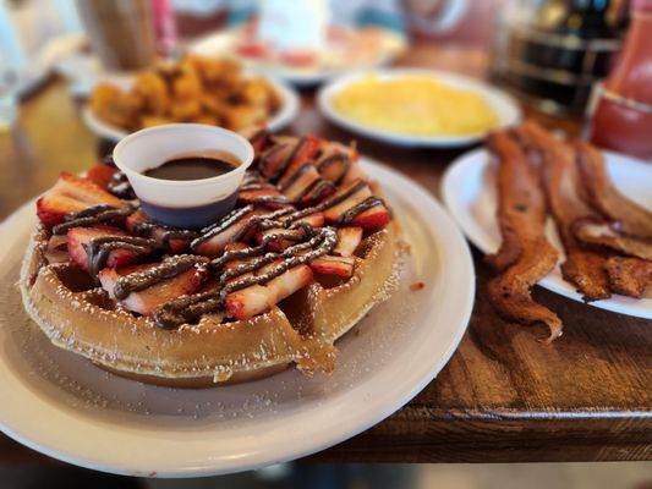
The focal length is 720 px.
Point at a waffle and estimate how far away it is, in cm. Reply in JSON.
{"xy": [219, 309], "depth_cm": 33.2}
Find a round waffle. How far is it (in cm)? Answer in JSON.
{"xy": [219, 327], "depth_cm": 32.1}
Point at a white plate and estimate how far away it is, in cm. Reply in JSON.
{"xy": [273, 121], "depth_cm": 56.5}
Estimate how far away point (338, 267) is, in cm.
34.7
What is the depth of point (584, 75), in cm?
63.4
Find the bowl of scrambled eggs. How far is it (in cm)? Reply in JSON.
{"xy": [416, 108], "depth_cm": 60.3}
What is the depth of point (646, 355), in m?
0.375
